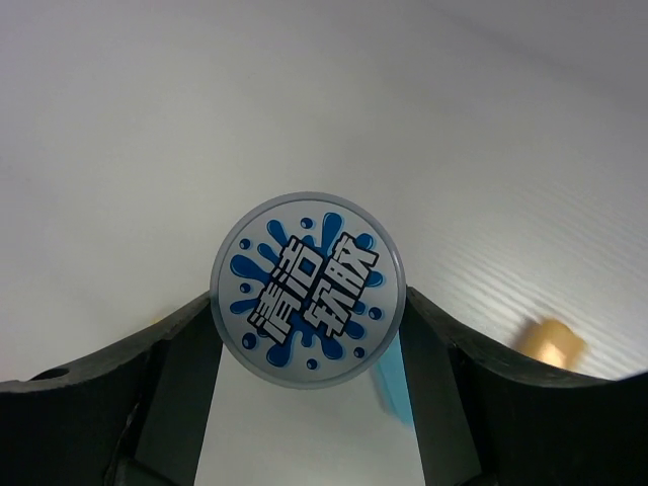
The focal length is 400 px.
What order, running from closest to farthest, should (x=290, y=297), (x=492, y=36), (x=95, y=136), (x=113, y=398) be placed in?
(x=113, y=398), (x=290, y=297), (x=492, y=36), (x=95, y=136)

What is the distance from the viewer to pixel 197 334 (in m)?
0.115

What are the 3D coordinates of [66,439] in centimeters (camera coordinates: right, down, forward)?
(-3.8, 2.8, 5.8)

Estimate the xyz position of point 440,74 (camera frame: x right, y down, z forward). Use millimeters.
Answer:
(70, -104, 242)

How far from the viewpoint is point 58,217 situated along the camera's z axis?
259 mm

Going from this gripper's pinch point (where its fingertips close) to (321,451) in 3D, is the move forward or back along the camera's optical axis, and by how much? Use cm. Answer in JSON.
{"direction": "forward", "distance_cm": 6.0}

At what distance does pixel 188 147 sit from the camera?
0.256 meters

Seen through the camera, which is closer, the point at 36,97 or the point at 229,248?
the point at 229,248

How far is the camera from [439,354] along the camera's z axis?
0.308 feet

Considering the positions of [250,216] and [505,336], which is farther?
[505,336]

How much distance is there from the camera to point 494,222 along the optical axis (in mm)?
220

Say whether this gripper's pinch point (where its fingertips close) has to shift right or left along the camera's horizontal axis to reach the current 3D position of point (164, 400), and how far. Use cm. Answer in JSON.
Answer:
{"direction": "left", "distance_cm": 3.2}

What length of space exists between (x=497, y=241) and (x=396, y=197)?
6.0 centimetres

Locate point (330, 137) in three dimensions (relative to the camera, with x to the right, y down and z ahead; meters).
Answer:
(0.003, -0.066, 0.244)

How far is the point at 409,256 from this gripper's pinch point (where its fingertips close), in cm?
9.1

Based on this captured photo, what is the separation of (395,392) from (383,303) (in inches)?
3.71

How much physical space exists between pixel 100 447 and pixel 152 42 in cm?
28.5

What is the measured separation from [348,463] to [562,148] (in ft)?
0.681

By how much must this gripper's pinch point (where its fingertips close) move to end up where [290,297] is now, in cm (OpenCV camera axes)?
(-0.6, -0.3, -2.1)

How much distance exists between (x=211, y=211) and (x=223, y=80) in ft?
0.292

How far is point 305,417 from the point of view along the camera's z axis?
214 mm

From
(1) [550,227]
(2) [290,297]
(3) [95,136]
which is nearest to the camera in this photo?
(2) [290,297]

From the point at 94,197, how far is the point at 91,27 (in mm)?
130

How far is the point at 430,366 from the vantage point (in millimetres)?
103

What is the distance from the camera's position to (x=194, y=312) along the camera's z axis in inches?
4.65

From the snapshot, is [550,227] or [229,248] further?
[550,227]

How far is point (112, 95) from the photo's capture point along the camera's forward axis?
271 mm
